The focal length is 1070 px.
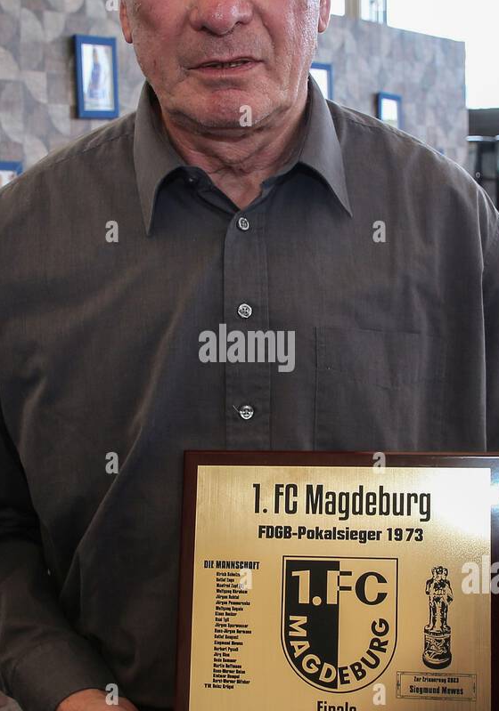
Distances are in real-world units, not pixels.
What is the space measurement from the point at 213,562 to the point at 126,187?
51 cm

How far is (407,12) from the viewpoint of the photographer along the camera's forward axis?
7.95 m

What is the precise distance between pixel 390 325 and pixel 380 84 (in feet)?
12.1

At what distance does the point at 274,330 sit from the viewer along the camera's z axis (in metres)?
1.31

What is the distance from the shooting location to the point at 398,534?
1.11m

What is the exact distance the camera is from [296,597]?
43.9 inches

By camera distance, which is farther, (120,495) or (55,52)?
(55,52)

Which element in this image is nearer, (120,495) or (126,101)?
(120,495)

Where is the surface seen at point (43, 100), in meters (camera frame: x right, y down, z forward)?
(-0.59, -0.73, 3.08)

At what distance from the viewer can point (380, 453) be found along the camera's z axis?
112 centimetres

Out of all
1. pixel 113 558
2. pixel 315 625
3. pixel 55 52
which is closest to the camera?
pixel 315 625

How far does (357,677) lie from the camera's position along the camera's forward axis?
110cm

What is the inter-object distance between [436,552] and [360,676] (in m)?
0.15

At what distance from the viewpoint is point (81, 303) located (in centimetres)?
134

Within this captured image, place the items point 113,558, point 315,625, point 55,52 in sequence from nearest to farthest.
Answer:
point 315,625 < point 113,558 < point 55,52

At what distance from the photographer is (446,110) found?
535cm

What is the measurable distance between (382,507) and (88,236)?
20.5 inches

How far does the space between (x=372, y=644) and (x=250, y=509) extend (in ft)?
0.62

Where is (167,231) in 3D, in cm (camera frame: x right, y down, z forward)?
(-10, -15, 133)

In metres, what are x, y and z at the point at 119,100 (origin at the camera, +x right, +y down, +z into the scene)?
(-0.40, -0.79, 3.31)

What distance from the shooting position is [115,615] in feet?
4.32

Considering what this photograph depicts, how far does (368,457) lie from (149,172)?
46 cm

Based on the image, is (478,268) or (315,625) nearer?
(315,625)
